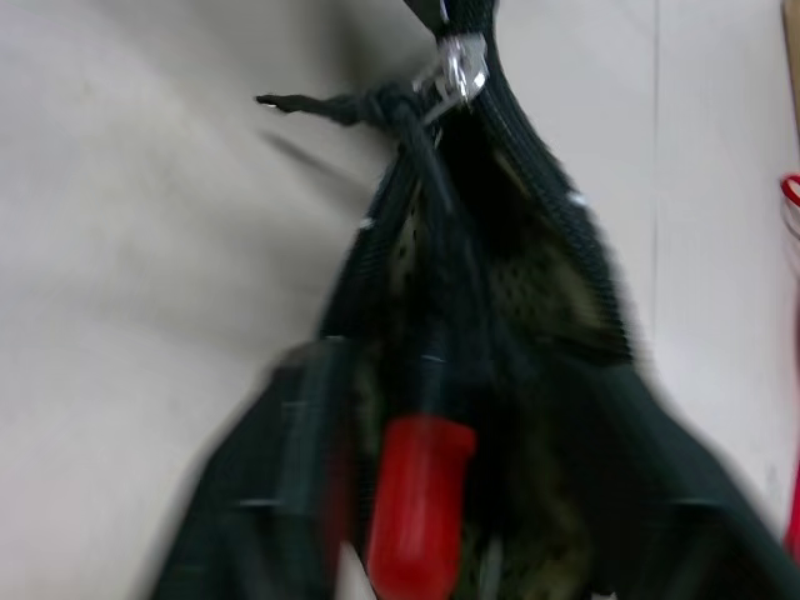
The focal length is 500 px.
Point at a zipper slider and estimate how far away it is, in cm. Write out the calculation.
Pixel: (456, 75)
Opposite edges: (417, 92), (485, 54)
Size in pixels = sqrt((485 - 417)^2 + (92 - 54)^2) = 78 px
Physical size: about 1.6 cm
Depth = focal length * physical size / size in pixels = 500 * 1.6 / 78 = 10.3 cm
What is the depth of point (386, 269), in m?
0.106
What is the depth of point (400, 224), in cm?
10.6
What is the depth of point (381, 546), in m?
0.079
